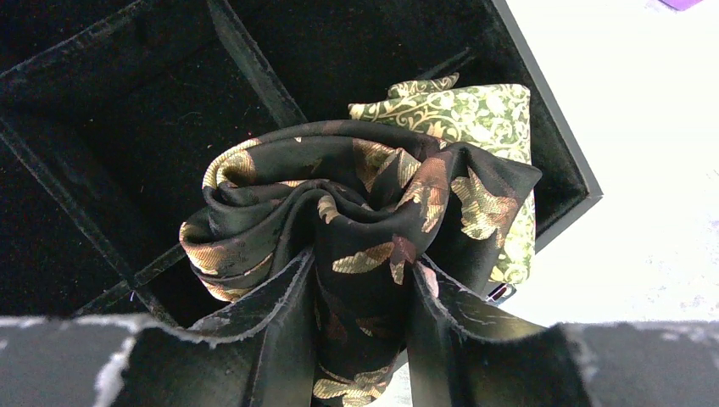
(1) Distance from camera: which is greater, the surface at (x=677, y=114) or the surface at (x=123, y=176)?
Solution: The surface at (x=677, y=114).
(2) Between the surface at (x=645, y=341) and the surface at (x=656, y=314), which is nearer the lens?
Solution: The surface at (x=645, y=341).
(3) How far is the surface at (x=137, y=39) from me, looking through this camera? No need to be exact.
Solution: Approx. 6 in.
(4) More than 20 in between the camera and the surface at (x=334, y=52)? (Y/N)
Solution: N.
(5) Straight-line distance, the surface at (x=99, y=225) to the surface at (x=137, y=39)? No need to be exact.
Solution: Approx. 3 in.
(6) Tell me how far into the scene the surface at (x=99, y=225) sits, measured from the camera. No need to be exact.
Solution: Approx. 5 in.
